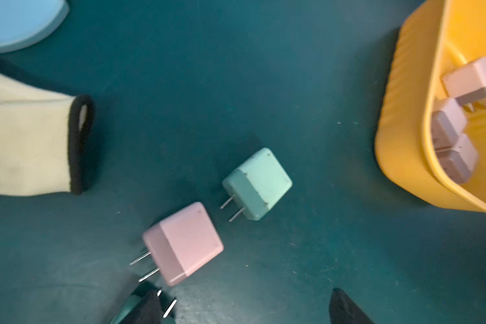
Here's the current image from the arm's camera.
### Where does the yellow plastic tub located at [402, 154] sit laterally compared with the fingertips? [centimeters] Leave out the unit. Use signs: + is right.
14.6

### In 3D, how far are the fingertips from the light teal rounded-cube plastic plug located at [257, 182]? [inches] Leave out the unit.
3.5

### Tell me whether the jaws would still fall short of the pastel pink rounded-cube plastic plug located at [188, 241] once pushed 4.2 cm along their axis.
yep

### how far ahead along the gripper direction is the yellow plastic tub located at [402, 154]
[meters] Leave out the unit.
0.122

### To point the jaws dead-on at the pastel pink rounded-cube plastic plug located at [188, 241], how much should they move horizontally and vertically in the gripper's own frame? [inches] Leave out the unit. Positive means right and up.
-1.6, -1.1

